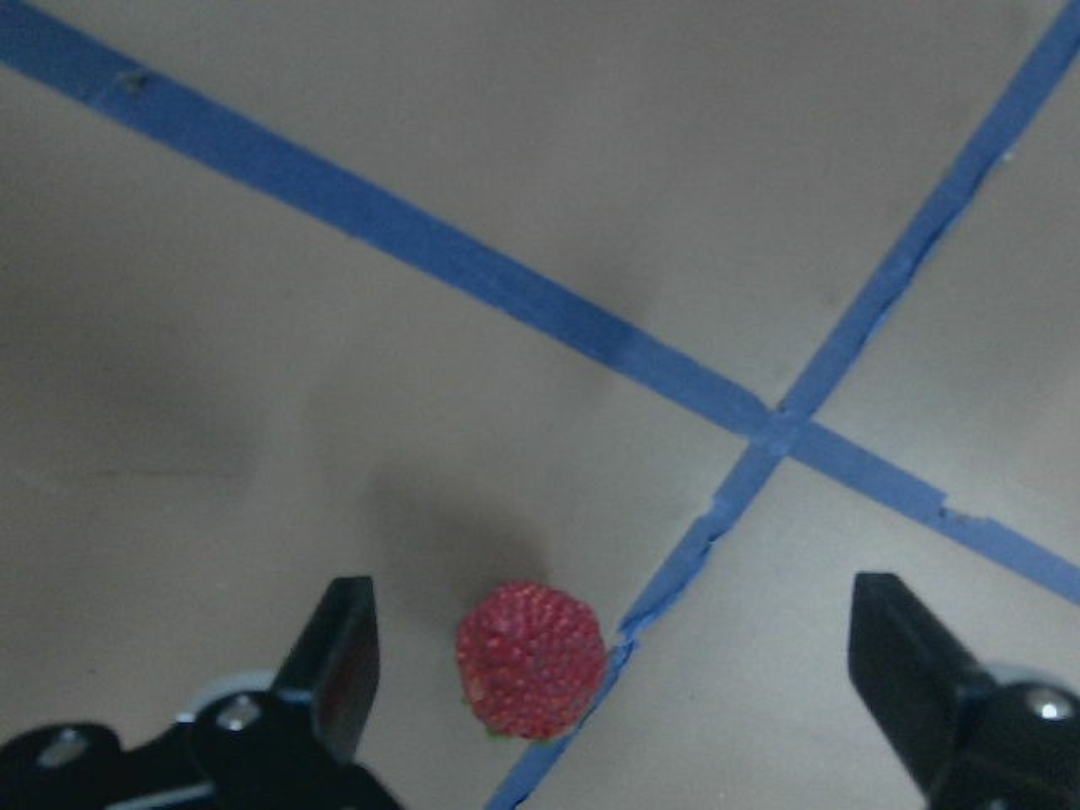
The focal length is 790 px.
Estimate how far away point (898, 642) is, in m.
0.123
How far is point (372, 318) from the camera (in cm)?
14.4
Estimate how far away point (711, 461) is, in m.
0.175
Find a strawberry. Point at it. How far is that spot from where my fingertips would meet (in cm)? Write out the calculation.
Where the fingertips would meet: at (610, 594), depth ≈ 15.9 cm
Strawberry: at (532, 660), depth ≈ 15.1 cm
Forward = object depth − fingertip depth = 15.1 − 15.9 = -0.8 cm
Right of the fingertips ≈ -1.6 cm
Down from the fingertips ≈ 1.1 cm
Total distance = √(forward² + right² + down²) = √((-0.8)² + (-1.6)² + 1.1²) = 2.1 cm
